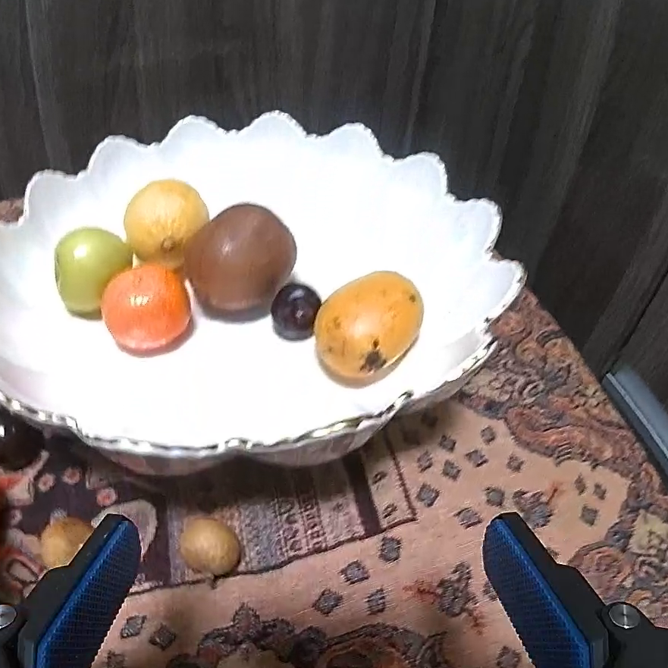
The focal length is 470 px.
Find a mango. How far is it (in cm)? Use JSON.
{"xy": [369, 325], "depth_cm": 20.4}
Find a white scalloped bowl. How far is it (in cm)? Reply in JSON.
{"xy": [229, 411], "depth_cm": 21.6}
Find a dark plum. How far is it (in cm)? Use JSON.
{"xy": [10, 439], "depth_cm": 18.3}
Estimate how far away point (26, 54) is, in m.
0.31
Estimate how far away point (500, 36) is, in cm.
33.2
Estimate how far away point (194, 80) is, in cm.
40.8
